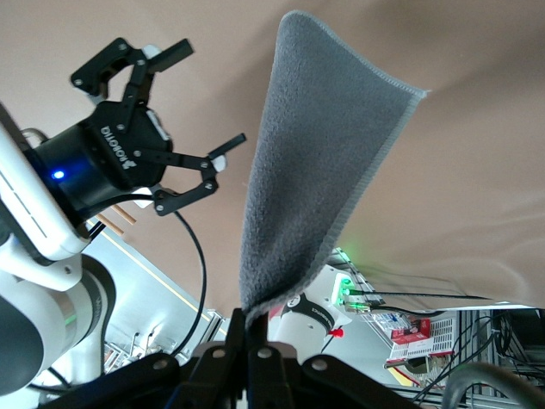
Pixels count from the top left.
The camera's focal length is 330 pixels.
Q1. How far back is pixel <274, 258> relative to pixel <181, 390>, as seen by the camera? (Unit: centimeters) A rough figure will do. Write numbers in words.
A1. six centimetres

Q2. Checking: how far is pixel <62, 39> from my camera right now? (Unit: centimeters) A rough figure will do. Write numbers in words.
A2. sixty-six centimetres

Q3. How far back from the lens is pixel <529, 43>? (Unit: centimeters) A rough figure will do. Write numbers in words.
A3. thirty-nine centimetres

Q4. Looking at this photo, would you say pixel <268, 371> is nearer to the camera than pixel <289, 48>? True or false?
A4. true

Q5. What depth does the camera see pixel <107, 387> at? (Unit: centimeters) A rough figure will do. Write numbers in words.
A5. ten centimetres

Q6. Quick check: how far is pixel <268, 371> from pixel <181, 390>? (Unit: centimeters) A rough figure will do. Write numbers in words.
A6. three centimetres

